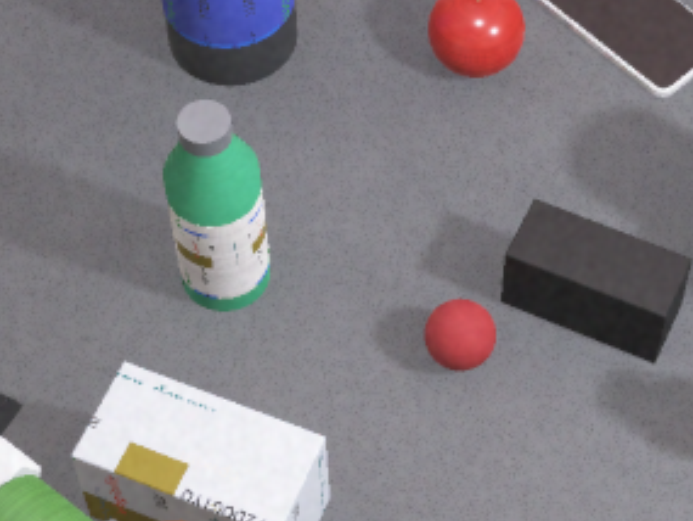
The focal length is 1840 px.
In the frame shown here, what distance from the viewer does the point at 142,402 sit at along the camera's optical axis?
1.01 meters

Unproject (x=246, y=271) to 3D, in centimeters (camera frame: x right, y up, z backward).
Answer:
(-6.0, -0.6, -110.3)

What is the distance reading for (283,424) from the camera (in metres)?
1.00

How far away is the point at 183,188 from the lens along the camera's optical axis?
103.7 centimetres

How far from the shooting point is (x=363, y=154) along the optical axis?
3.915ft

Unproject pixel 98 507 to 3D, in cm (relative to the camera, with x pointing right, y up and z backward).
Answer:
(-14.0, -13.9, -104.3)

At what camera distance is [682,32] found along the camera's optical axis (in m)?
1.23

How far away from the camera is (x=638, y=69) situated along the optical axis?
121.5cm

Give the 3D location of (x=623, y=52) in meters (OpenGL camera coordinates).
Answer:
(0.185, 0.139, -1.223)

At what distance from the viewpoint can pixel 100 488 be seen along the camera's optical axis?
1.02 metres

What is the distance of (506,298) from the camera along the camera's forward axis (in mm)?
1123

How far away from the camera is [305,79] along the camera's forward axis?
1.23m
